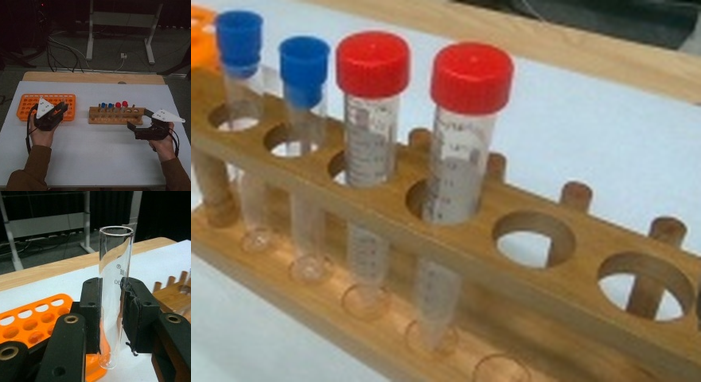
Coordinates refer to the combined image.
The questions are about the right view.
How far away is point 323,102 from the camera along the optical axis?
19.6 cm

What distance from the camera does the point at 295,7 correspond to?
19.32 inches

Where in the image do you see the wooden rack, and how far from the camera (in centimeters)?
(448, 238), 17.5 centimeters

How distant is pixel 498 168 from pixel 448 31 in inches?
11.93

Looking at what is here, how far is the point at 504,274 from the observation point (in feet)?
0.546

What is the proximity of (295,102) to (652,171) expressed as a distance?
0.690 ft

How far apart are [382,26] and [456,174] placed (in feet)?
1.041

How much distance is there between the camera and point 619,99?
1.268 ft

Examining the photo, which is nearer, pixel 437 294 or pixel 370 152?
pixel 370 152

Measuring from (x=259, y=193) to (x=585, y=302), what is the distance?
140mm

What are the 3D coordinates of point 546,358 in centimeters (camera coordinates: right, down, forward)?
(3.5, 6.0, 23.0)

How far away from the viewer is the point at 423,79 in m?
0.402

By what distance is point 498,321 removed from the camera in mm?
241

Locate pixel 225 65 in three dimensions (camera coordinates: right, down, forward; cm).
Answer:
(-7.5, -4.3, 19.6)

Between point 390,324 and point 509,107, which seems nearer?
point 390,324

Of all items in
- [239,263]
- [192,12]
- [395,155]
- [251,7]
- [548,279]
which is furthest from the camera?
[251,7]

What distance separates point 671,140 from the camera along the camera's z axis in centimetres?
35.6

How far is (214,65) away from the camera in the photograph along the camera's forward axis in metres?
0.343
